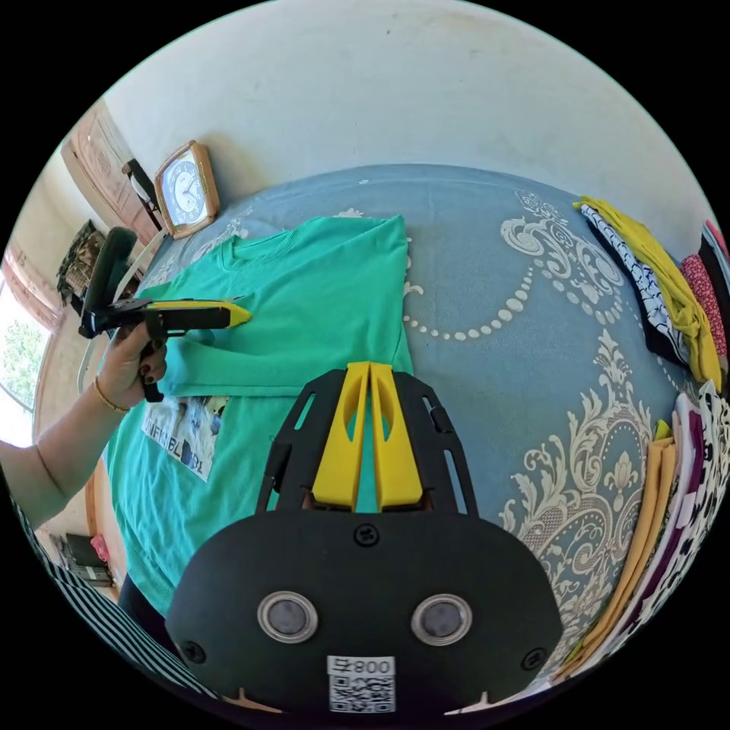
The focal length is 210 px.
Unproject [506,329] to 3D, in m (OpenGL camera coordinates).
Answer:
(0.151, 0.045, -0.201)

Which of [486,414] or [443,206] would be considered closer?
[486,414]

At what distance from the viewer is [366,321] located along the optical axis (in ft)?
0.753

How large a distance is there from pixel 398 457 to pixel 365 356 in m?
0.148

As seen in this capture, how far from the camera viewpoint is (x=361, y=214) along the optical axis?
33.8cm

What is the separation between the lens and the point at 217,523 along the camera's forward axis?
172 millimetres

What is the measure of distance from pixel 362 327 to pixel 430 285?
102mm

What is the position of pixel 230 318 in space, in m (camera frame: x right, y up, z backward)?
(-0.194, 0.073, -0.258)

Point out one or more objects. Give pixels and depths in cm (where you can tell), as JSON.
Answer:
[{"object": "clock", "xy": [187, 189]}, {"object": "bed cover", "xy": [493, 303], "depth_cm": 21.7}, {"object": "green long sleeve", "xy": [319, 303], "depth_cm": 25.9}]

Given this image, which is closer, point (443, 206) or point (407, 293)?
point (407, 293)

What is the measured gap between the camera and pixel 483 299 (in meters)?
0.221

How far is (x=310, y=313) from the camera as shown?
0.255m

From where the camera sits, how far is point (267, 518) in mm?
46

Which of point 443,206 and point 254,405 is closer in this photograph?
point 254,405

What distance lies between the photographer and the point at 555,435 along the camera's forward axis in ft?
0.488

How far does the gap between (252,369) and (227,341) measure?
0.289ft

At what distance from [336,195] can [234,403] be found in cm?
48.3

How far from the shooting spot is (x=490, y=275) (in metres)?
0.232
